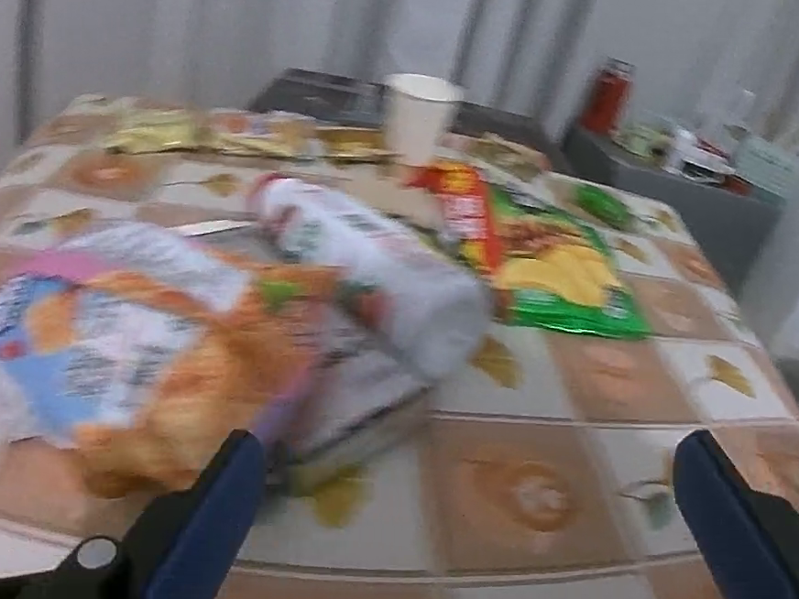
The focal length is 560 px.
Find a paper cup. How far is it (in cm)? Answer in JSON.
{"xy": [419, 103], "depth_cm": 53.8}
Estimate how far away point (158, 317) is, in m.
0.215
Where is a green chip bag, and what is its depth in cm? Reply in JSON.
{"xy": [556, 277], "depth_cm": 40.0}
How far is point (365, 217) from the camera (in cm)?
32.9
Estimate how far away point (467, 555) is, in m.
0.224
